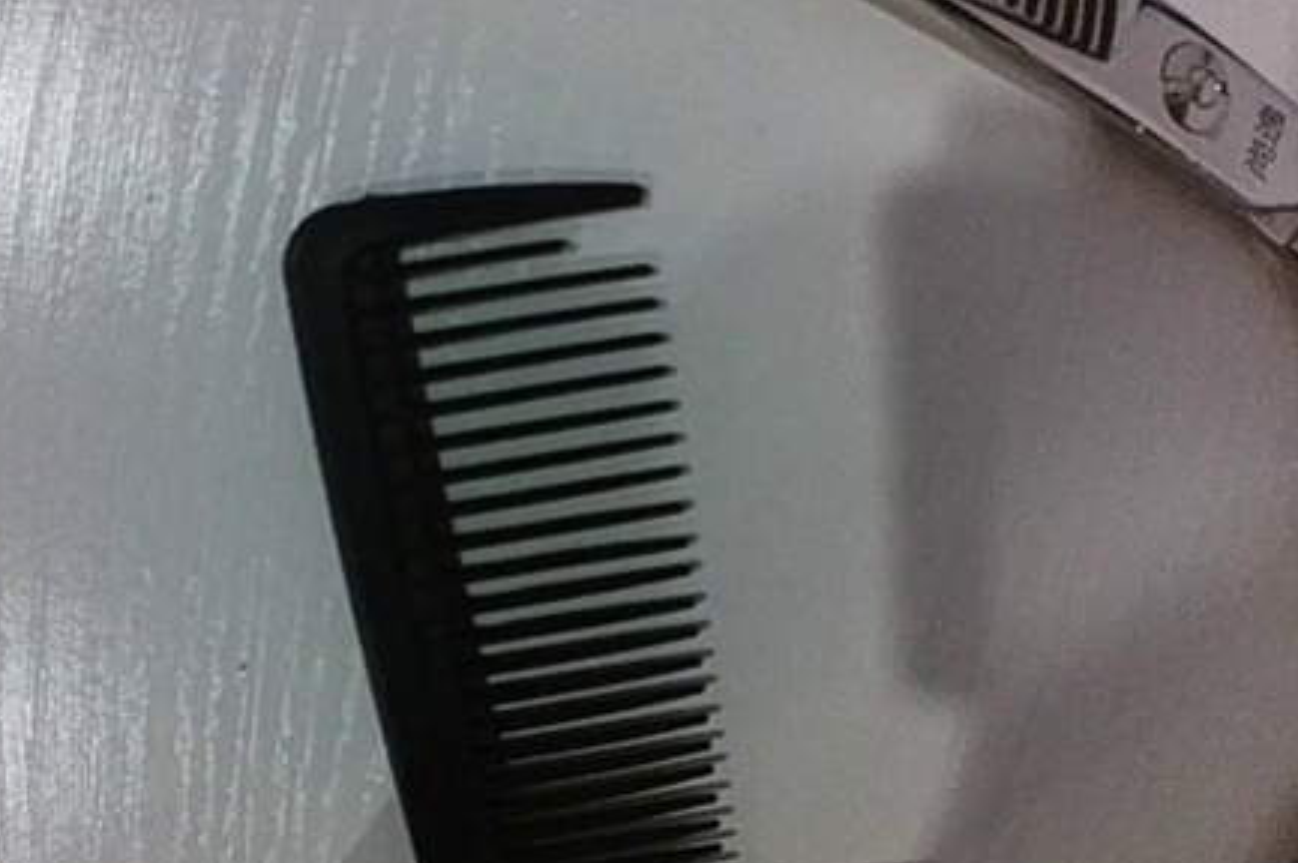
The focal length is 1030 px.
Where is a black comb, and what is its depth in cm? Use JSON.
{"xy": [484, 370], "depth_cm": 8.0}
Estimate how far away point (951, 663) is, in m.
0.089
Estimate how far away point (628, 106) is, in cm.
7.7
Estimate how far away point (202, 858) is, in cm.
9.0
